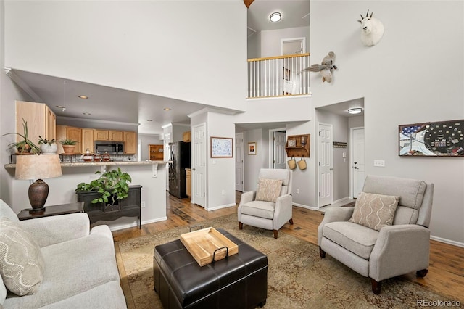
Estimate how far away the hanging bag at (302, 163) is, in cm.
454.7
